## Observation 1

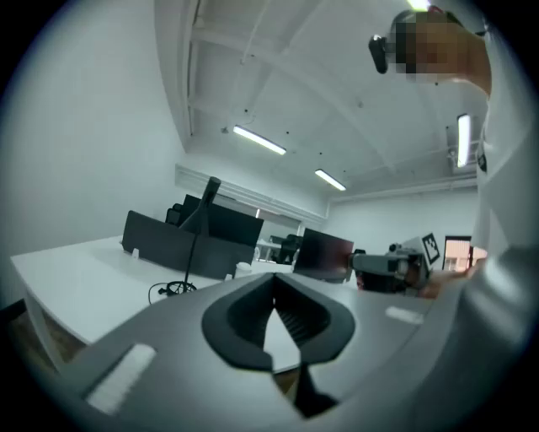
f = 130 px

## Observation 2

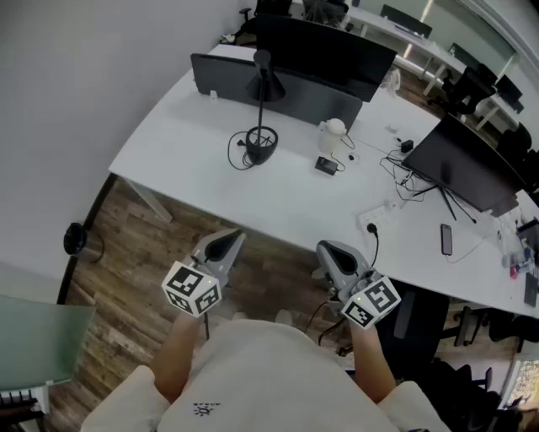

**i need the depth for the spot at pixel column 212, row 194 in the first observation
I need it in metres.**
0.45

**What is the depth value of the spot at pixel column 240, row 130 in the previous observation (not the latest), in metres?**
2.29

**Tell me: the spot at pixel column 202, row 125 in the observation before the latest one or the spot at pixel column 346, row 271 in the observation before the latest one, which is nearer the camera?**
spot at pixel column 346, row 271 in the observation before the latest one

